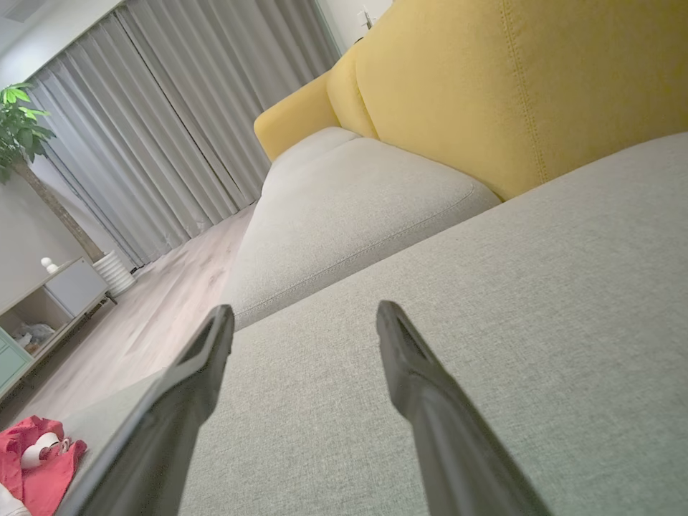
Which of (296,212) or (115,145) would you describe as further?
(115,145)

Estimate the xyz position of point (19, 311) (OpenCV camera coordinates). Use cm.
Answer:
(-233.8, 37.4, 223.9)

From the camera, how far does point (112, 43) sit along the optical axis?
3.033 meters

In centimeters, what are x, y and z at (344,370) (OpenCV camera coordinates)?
(0.0, 9.2, 28.5)

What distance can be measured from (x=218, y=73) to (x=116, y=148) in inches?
49.52

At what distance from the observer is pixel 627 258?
26.8 centimetres

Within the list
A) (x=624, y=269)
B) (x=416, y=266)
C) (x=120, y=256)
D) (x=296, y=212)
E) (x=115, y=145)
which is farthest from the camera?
(x=120, y=256)

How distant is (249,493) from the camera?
222 millimetres

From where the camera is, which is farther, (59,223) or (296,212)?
(59,223)

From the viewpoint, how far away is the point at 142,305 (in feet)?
7.671

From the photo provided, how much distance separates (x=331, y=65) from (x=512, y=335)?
3.640 m

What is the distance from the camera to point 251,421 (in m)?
0.280

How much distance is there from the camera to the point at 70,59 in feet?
9.887

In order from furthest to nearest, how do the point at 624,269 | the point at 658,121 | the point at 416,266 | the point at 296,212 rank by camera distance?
the point at 296,212, the point at 658,121, the point at 416,266, the point at 624,269

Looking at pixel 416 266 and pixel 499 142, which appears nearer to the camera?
pixel 416 266

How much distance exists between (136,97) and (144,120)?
210 millimetres

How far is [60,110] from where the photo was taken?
3.137 m

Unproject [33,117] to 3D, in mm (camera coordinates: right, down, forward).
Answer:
(-2536, -1172, 2650)

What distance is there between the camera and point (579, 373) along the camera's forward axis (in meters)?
0.207

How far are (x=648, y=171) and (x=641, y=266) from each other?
0.537ft

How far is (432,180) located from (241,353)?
1.557 ft

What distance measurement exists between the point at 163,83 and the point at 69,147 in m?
1.159

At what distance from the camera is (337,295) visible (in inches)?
16.41
